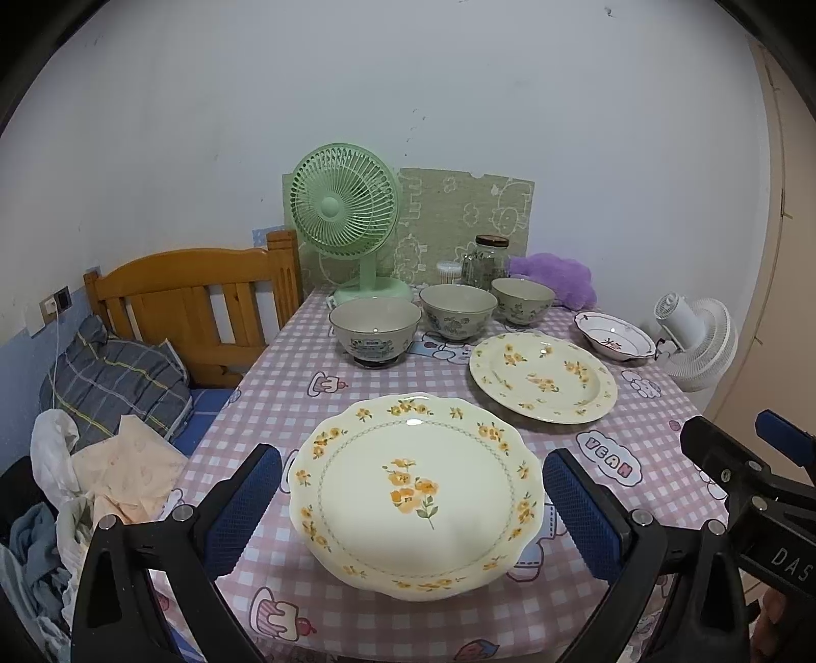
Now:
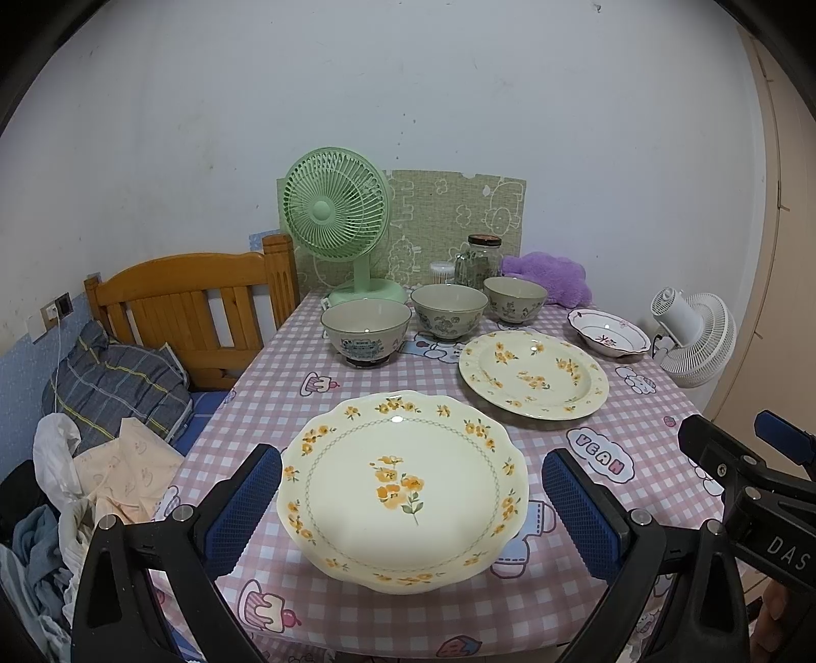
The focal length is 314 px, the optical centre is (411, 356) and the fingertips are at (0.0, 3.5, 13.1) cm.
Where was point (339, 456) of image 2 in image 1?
[350, 459]
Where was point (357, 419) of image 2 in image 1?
[368, 421]
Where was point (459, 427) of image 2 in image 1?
[472, 429]
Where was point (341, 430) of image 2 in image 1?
[353, 432]
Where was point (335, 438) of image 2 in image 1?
[347, 441]
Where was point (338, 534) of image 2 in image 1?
[352, 539]
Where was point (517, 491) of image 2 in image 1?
[533, 494]
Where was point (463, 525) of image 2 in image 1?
[480, 528]
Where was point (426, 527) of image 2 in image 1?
[441, 531]
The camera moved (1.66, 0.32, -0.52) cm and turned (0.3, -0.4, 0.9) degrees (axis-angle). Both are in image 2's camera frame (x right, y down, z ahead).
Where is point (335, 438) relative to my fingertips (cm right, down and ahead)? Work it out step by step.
In image 1: (347, 441)
Lens distortion: small
Corrected for the turn = (347, 441) rotated by (-0.3, 0.4, -0.9) degrees = (351, 444)
Shift in x = 351 - 335 = 16 px
Pixels from centre = 351 - 411 = -60 px
Depth = (focal length * move right - pixels from centre * move ahead) / shift = (314 * 1.66 - (-60) * (-0.52)) / 16 = (521.24 - 31.2) / 16 = 490.04 / 16 = 30.6 cm
Right of the camera ~ -7.7 cm
Down from the camera ~ 8.4 cm
Offset = (right, down, depth) - fingertips = (-7.7, 8.4, 30.6) - (0.0, 3.5, 13.1) = (-7.7, 4.9, 17.5) cm
Between the fingers? no
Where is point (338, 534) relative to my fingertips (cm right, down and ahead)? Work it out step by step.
In image 1: (352, 539)
Lens distortion: too large to triangulate
Depth ~ 21.6 cm
Right of the camera ~ -5.8 cm
Down from the camera ~ 14.1 cm
Offset = (right, down, depth) - fingertips = (-5.8, 14.1, 21.6) - (0.0, 3.5, 13.1) = (-5.8, 10.6, 8.5) cm
Between the fingers? no
